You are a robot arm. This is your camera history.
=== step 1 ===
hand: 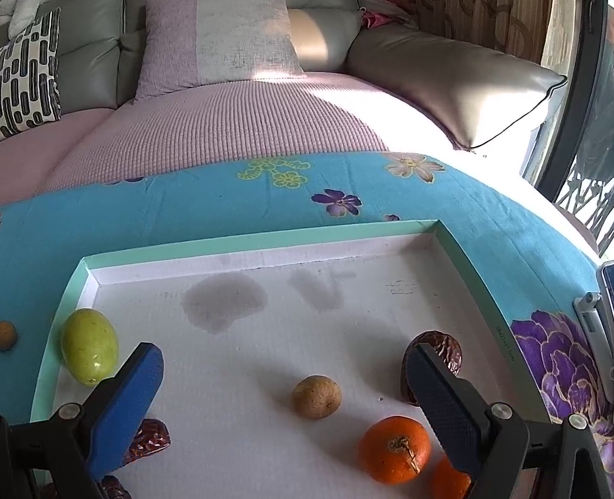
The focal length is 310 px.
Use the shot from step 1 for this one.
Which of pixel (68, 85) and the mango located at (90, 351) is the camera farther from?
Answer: pixel (68, 85)
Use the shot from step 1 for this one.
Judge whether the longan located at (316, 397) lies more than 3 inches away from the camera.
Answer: yes
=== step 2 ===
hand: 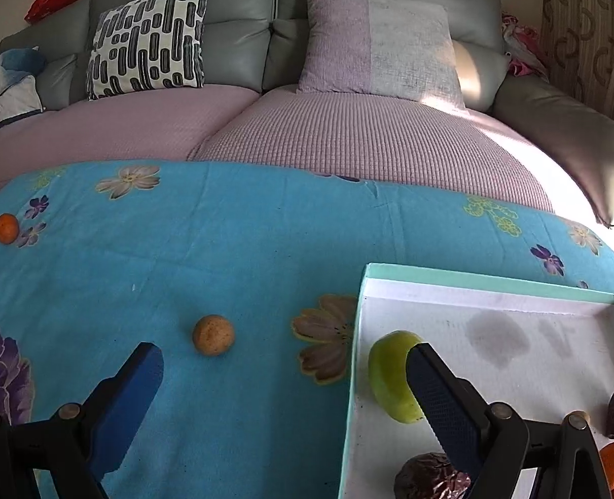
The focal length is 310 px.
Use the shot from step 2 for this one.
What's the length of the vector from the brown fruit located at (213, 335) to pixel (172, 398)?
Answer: 1.8 inches
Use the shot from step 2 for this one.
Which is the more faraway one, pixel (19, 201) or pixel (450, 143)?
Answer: pixel (450, 143)
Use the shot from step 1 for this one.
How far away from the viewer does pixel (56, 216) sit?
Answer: 11.1 inches
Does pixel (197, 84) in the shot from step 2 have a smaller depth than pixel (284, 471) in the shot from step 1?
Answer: no
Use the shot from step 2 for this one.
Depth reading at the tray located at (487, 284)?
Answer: 8.0 inches
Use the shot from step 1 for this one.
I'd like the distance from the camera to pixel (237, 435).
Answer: 5.7 inches
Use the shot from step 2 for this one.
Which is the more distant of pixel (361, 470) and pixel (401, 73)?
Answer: pixel (401, 73)
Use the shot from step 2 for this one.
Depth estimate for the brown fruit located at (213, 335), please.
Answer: 6.8 inches
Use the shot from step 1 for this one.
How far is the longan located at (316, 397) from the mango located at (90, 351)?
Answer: 5.2 inches
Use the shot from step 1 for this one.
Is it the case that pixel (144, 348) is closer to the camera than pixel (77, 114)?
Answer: yes
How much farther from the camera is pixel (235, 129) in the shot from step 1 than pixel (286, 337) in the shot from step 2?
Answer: 9.2 inches
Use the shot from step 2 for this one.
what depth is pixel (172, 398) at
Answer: 6.1 inches
